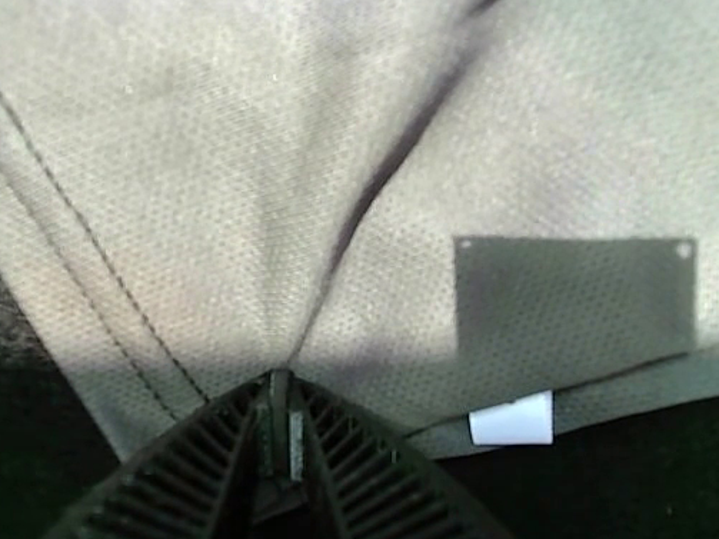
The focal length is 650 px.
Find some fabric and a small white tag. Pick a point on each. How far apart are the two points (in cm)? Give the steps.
Fabric: at (220, 163), depth: about 12.4 cm
Small white tag: at (522, 421), depth: about 12.9 cm
Gap in the image plane: about 7.7 cm
Depth gap = 12.9 - 12.4 = 0.5 cm
Straight-line distance = sqrt(gap in the image plane^2 + depth gap^2) = sqrt(7.7^2 + 0.5^2) = 7.7 cm
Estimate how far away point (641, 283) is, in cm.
12.4
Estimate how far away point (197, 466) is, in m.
0.099
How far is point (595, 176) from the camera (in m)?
0.122
